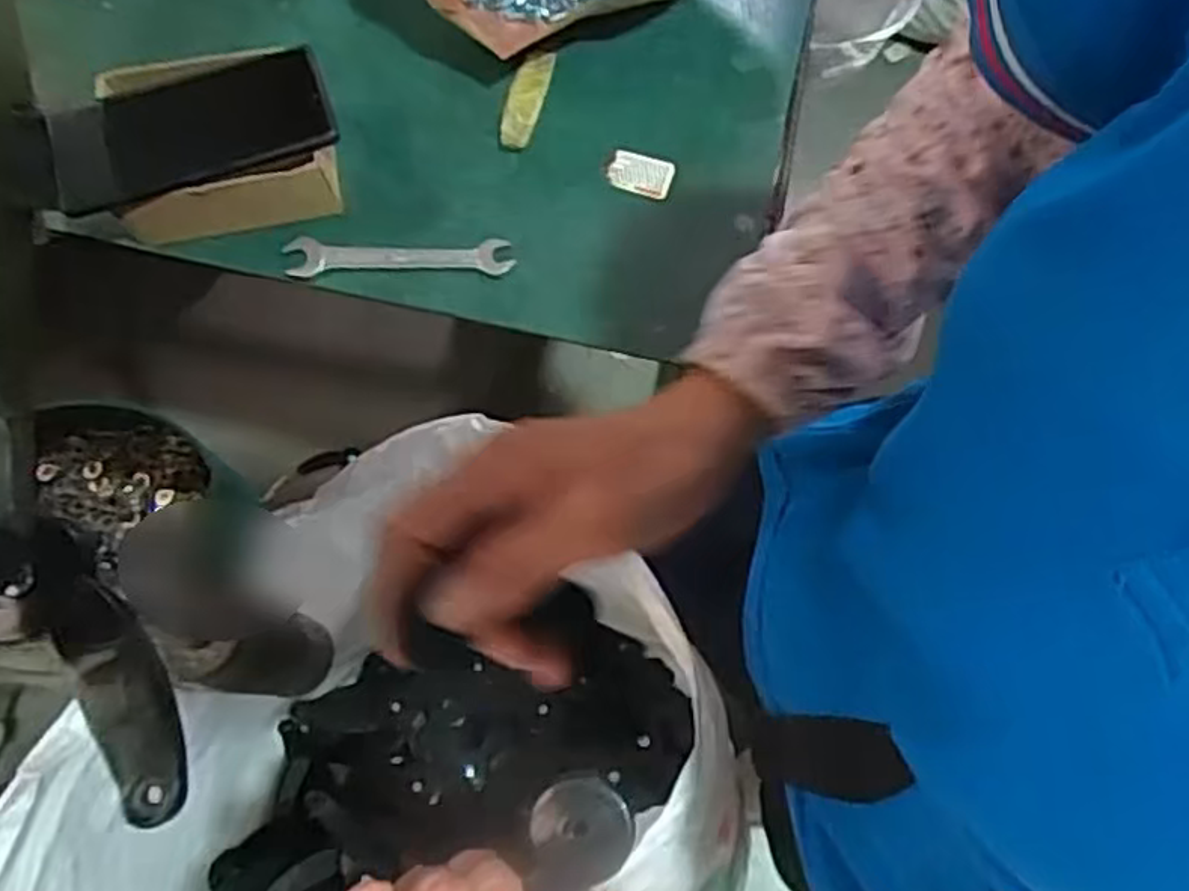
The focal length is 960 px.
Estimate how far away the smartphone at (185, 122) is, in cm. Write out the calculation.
Edge pixels: (41, 172), (325, 94)
Physical span across the line of sight ~ 16.5 cm
Apparent span = sqrt((325 - 41)**2 + (172 - 94)**2) = 295 px
Depth = focal length * physical span / apparent span = 960 * 16.5 / 295 = 53.7 cm
